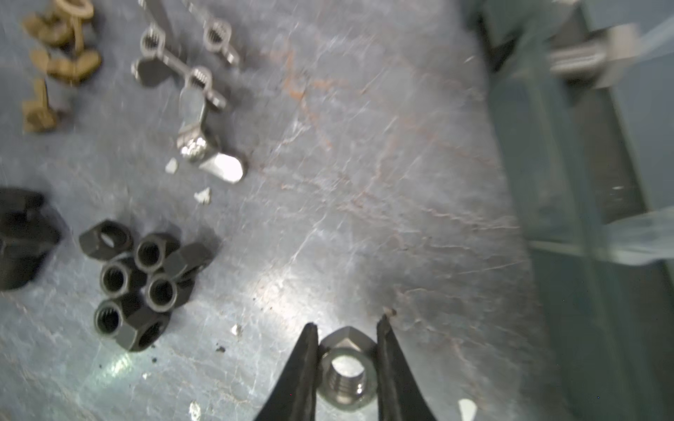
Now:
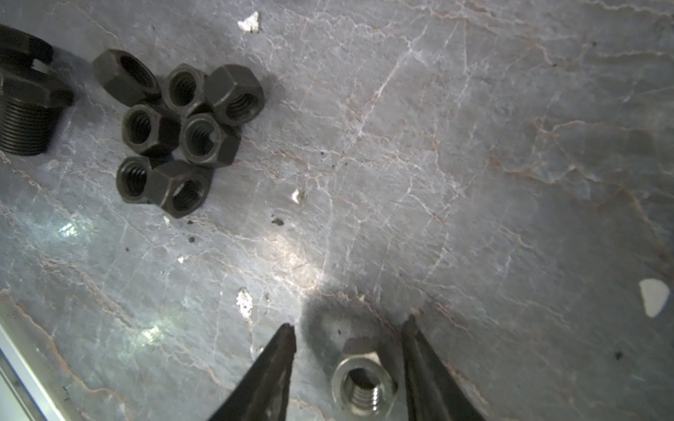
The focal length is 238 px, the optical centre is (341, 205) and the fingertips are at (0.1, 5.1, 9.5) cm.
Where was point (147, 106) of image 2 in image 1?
[121, 264]
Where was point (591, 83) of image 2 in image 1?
[428, 263]
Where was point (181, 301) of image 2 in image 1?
[144, 410]
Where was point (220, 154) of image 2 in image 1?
[176, 303]
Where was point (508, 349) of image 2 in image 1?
out of view
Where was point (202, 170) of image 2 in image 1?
[162, 315]
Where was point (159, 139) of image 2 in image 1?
[130, 288]
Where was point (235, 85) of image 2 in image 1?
[186, 265]
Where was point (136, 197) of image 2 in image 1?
[110, 333]
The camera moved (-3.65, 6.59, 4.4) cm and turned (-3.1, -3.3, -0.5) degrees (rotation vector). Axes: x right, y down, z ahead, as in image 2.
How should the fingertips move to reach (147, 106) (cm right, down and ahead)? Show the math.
In image 1: (121, 264)
Lens distortion: small
With the camera's turn undone = (121, 264) rotated by (3.1, 3.3, 0.5) degrees = (147, 246)
Disparity in y = 246 - 106 = 140 px
Pixels from centre = 246 - 205 = 41 px
Depth = (focal length * move down - pixels from centre * move ahead) / disparity = (238 * 6.59 - 41 * 4.4) / 140 = (1568.42 - 180.4) / 140 = 1388.02 / 140 = 9.9 cm
Right of the camera ≈ -8.1 cm
Down from the camera ≈ -3.8 cm
From the fingertips = (right, down, depth) - fingertips = (-8.1, -3.8, 9.9) - (0.1, 5.1, 9.5) = (-8.2, -8.9, 0.4) cm
Between the fingers? no
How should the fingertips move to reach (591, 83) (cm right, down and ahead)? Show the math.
In image 1: (428, 263)
Lens distortion: small, but non-square pixels can throw off triangulation
Depth ≈ 8.7 cm
Right of the camera ≈ 9.2 cm
Down from the camera ≈ -4.2 cm
From the fingertips = (right, down, depth) - fingertips = (9.2, -4.2, 8.7) - (0.1, 5.1, 9.5) = (9.1, -9.3, -0.8) cm
Between the fingers? no
